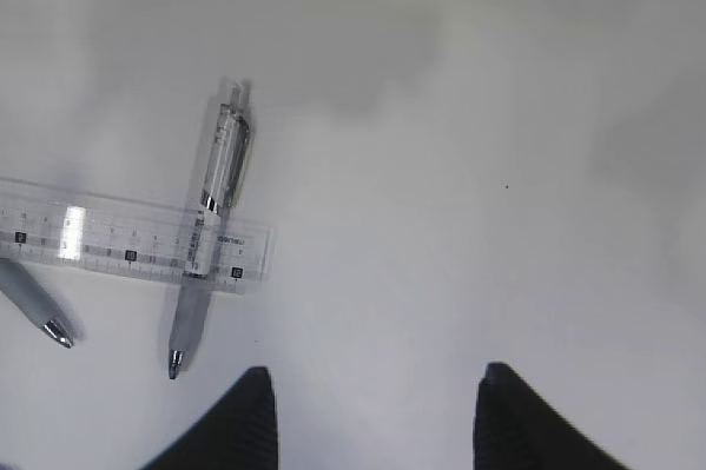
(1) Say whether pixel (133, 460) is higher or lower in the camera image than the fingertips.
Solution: In the camera image, pixel (133, 460) appears lower than the fingertips.
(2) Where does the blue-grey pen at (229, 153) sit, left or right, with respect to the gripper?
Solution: Left for the blue-grey pen at (229, 153).
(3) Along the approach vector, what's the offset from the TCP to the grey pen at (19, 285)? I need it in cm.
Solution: Around 15.4 cm forward.
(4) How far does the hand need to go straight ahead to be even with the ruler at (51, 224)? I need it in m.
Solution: 0.166 m ahead.
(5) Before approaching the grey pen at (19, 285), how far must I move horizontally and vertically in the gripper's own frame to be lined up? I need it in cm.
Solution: You'd move 16.7 cm left and 5.3 cm down.
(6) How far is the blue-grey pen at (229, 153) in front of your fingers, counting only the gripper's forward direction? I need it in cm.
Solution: Close to 18.0 cm.
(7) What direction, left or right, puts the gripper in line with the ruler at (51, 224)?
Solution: Easy: left.
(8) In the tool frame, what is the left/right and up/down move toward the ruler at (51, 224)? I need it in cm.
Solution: It's 15.2 cm left and 2.7 cm down in the gripper's frame.
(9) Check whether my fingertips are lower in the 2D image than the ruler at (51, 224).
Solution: Yes.
